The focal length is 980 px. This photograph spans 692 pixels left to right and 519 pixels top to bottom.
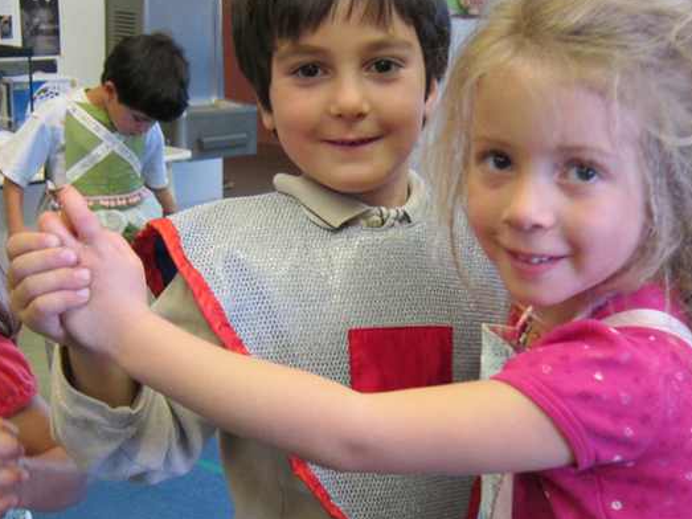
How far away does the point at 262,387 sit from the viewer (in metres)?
0.71

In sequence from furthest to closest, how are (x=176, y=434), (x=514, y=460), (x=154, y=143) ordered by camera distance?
(x=154, y=143), (x=176, y=434), (x=514, y=460)

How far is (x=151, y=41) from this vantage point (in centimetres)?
295

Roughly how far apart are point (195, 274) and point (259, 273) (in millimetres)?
61

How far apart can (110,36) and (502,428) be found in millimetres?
3539

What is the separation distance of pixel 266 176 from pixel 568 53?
19.3 ft

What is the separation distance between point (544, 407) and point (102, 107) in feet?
8.22

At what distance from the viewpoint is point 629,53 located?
0.75 m

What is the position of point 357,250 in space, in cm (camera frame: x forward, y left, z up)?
(97, -1, 1)

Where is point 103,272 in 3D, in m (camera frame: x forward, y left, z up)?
(0.75, 0.18, -0.01)

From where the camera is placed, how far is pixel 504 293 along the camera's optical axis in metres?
1.01

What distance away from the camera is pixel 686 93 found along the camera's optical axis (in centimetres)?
78

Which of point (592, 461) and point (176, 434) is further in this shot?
point (176, 434)

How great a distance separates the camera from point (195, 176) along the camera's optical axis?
4.25 metres

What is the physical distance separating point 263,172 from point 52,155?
3.79 metres

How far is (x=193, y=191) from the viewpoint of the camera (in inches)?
168

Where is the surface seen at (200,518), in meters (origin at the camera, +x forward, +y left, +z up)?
(2.53, 0.38, -0.67)

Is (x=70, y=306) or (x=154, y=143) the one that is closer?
(x=70, y=306)

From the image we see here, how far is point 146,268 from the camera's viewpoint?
982 mm

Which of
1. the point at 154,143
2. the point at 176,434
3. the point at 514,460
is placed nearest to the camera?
the point at 514,460

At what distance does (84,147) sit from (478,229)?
2.32 m

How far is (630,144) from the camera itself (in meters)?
0.75

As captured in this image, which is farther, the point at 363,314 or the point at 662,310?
the point at 363,314
